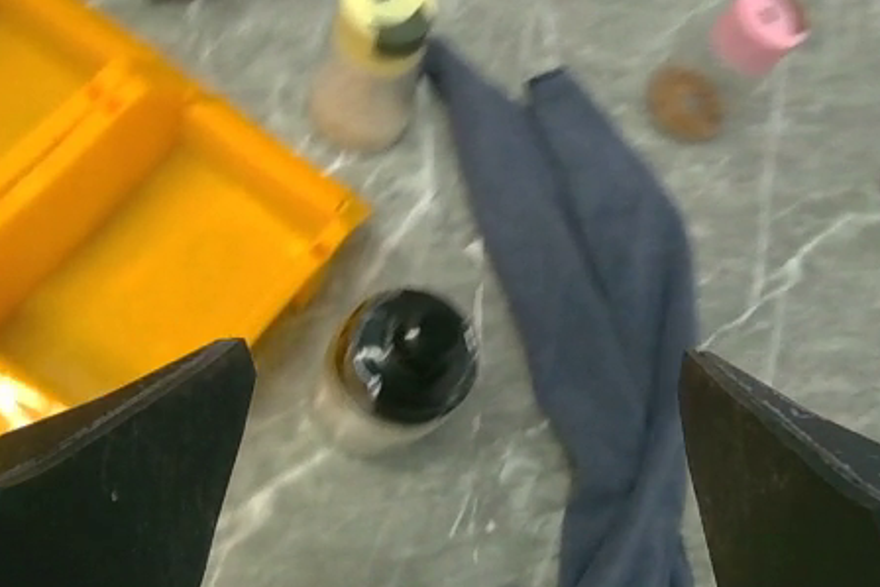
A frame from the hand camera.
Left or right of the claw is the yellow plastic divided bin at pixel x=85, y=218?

left

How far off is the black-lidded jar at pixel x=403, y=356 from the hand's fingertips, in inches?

6.1

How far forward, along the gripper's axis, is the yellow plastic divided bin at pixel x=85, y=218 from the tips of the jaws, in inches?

6.9

